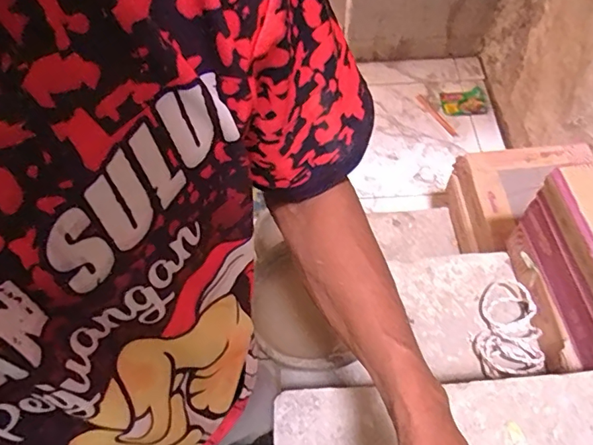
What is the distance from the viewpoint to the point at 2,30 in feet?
0.556

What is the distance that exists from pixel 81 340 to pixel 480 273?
0.856 meters

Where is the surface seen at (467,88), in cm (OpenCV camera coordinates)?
(63.9, -50.0, 182.8)

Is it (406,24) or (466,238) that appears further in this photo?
(406,24)

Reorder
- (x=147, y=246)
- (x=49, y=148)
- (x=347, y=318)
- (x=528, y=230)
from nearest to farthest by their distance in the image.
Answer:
(x=49, y=148), (x=147, y=246), (x=347, y=318), (x=528, y=230)

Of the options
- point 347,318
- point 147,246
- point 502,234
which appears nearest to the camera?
point 147,246

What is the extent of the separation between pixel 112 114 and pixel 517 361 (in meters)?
0.852

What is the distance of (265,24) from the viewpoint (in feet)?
0.801

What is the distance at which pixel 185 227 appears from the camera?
10.55 inches

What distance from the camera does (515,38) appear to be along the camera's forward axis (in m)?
1.602

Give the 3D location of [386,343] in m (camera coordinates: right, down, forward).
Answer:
(0.068, 0.091, 0.368)

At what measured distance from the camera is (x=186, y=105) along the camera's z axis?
0.776 ft

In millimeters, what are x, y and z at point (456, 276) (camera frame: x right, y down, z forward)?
(320, 107, 975)

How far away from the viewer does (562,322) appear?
826 mm

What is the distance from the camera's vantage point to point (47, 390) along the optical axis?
0.253 metres

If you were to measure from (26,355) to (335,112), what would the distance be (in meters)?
0.240

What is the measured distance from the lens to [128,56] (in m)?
0.208

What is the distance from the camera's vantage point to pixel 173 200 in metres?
0.252

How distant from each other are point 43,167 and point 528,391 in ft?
2.109

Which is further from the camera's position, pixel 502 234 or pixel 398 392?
pixel 502 234

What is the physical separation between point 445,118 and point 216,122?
1.686 meters

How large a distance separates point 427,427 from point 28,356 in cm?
25.7

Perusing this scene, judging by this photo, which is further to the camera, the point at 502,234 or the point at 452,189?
the point at 452,189
